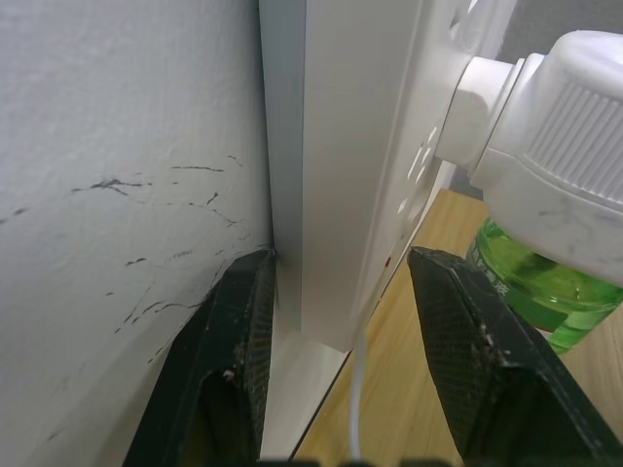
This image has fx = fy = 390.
(1) Could you tell me how far apart point 267,81 and point 375,101 really are in inches? Format: JSON
Solution: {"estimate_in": 0.8}
(2) Give me the depth of point 375,101. Answer in inches. Format: JSON
Solution: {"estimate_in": 2.5}
(3) Estimate the true distance between point 587,181 and point 54,439. Answer in inches. Format: JSON
Solution: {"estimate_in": 4.4}
(4) Is point 587,181 less than 2 inches out from the lens? Format: JSON
Solution: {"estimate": false}
(5) How far does the camera sit from point 267,81 in inches? Format: JSON
Solution: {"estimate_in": 2.7}
